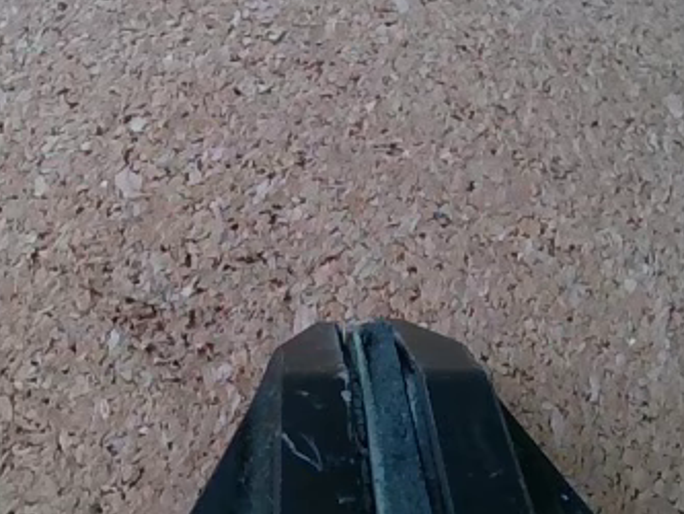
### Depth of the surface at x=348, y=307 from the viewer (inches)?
4.4

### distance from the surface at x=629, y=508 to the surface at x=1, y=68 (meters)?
0.111

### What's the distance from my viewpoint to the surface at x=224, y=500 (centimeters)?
7.4

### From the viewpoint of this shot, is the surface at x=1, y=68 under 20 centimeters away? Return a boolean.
True

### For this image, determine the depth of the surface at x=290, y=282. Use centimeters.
11.3

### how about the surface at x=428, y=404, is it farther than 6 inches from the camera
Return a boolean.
False

